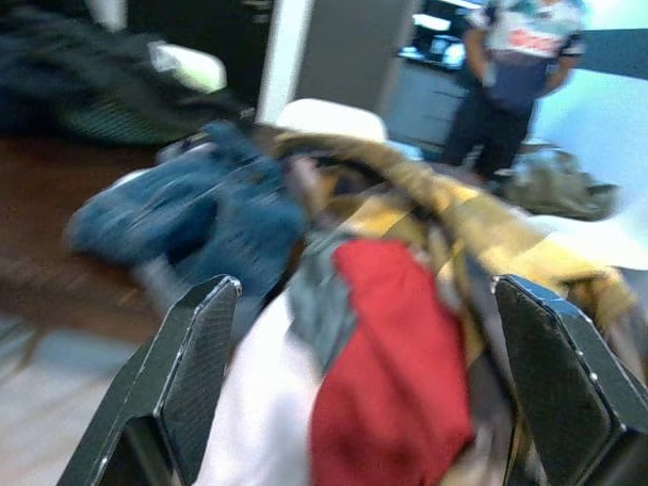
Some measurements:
At what distance from the camera does the spot at (289, 175) appear, in cm? 54.1 cm
The spot at (201, 365) — depth, in cm? 8.5 cm
Are the camera and the spot at (216, 291) separated by more than 22 cm? no
